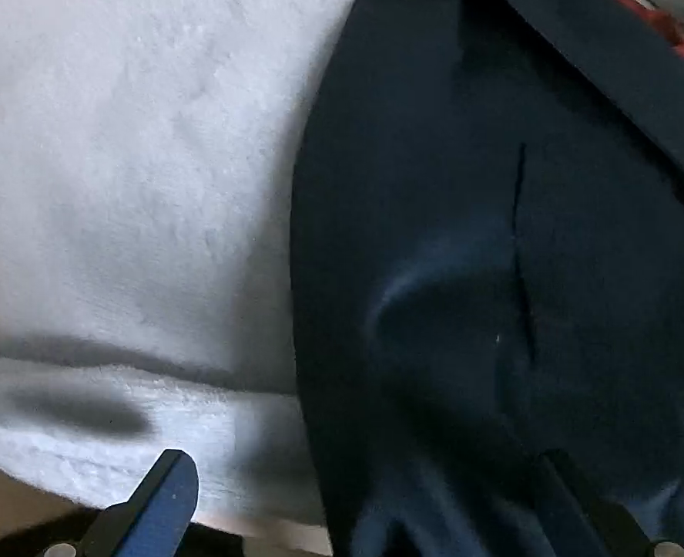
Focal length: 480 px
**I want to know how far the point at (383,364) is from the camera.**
Roughly 13.1 centimeters.

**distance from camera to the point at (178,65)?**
About 17.2 centimeters from the camera.

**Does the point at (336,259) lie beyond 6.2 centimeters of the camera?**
Yes

